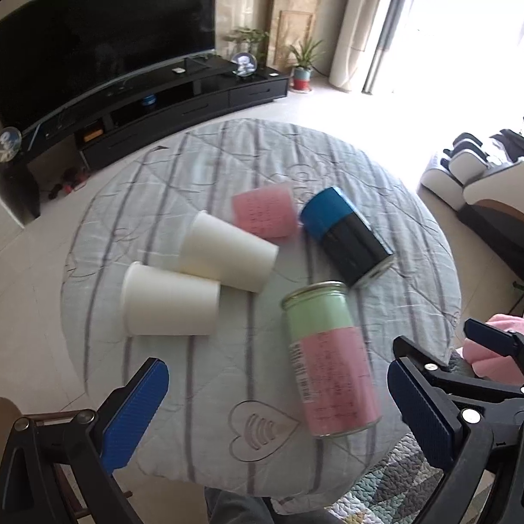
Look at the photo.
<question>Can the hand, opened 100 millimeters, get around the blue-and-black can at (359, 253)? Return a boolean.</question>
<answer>true</answer>
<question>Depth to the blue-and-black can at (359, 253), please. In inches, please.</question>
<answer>10.3 inches</answer>
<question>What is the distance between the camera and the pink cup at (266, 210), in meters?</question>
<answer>0.275 meters</answer>
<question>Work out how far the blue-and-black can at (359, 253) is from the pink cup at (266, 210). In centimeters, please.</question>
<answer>10.8 centimeters</answer>
